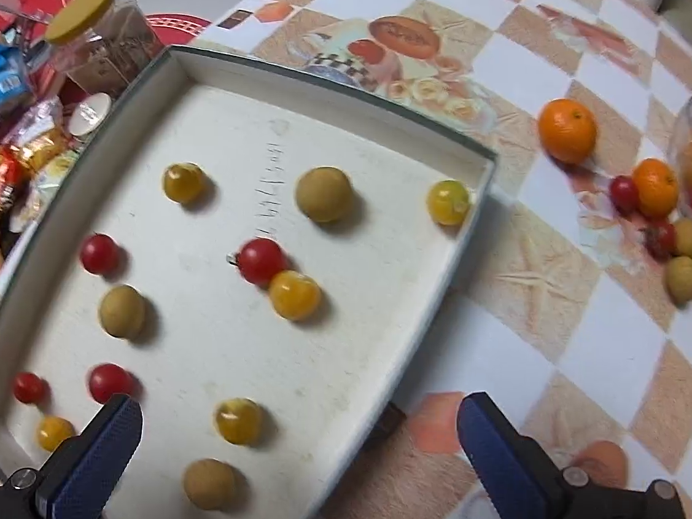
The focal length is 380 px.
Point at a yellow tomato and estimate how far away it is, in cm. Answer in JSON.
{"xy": [295, 293], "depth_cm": 16.4}
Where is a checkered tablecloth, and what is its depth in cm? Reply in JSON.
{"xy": [615, 362], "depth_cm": 14.8}
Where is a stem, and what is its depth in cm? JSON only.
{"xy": [233, 260], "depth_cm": 19.1}
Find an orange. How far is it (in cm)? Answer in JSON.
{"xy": [566, 130], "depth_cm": 15.3}
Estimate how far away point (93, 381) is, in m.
0.170
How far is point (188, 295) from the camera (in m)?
0.191
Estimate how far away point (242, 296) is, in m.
0.186
